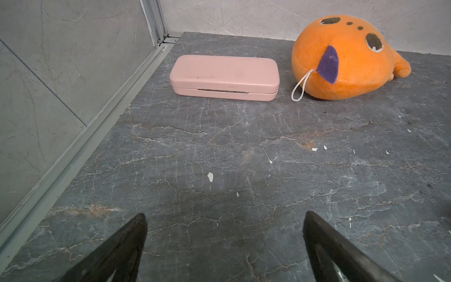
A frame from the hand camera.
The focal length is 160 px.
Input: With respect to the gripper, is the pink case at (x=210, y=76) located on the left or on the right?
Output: left
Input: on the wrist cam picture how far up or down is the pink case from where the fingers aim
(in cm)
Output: up 5.6 cm
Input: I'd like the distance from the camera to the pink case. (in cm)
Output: about 22.3 cm
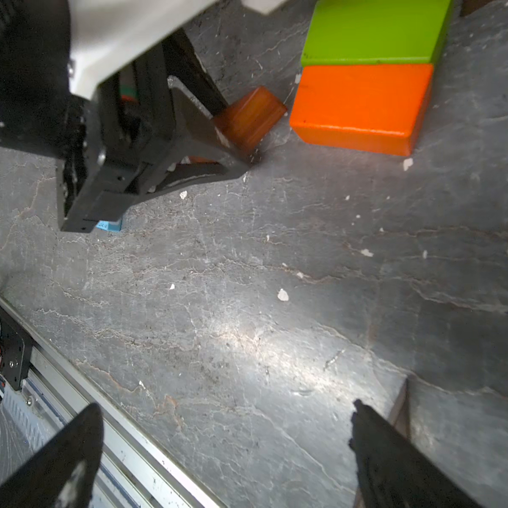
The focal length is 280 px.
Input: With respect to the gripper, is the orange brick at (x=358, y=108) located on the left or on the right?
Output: right
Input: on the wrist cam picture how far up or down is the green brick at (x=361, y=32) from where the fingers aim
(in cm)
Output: up 11.6 cm
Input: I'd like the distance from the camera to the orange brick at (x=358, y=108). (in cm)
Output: about 13.6 cm
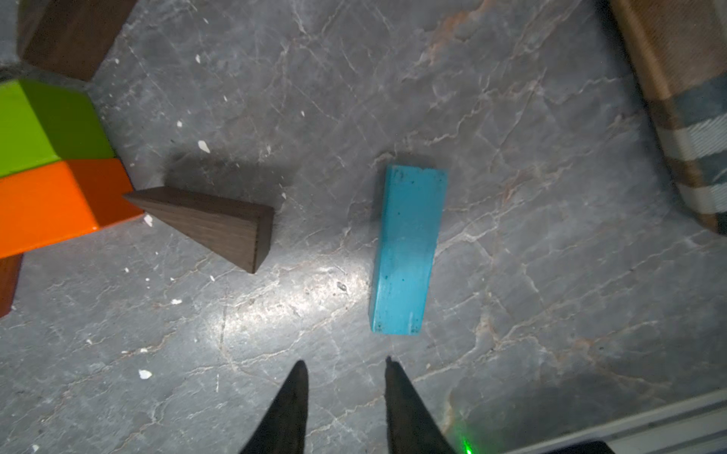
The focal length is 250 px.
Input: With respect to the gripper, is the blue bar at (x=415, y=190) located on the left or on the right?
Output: right
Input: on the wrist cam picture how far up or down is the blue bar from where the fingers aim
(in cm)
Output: up 4.6 cm
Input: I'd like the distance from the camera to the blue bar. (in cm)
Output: about 12.9 cm
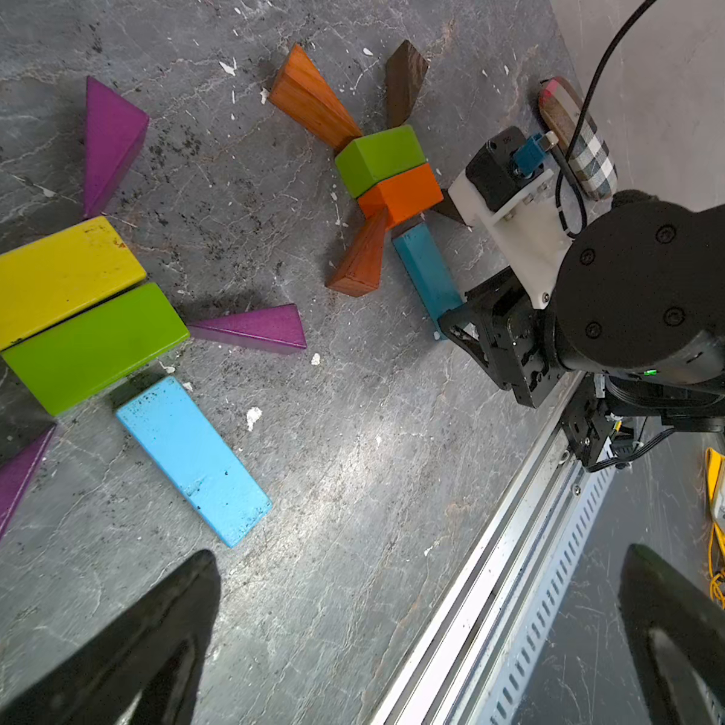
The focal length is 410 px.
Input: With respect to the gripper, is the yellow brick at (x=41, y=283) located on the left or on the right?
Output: left
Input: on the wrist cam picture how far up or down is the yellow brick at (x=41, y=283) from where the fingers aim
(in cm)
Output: up 3.6 cm
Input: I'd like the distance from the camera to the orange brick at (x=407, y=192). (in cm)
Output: about 30.0 cm
